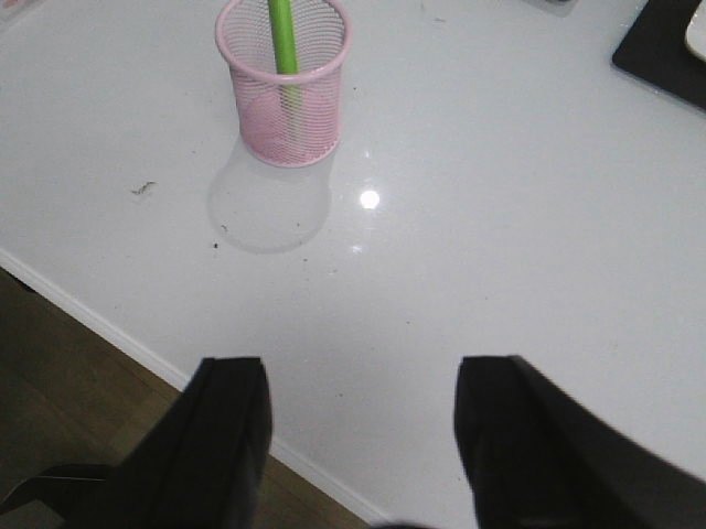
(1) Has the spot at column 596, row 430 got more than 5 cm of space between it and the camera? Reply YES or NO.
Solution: YES
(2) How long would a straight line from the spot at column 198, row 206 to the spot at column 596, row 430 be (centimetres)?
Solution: 36.2
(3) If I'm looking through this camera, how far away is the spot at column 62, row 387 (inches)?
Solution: 42.4
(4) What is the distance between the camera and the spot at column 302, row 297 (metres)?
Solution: 0.379
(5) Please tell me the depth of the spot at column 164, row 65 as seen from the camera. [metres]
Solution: 0.468
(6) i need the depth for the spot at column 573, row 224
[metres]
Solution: 0.421
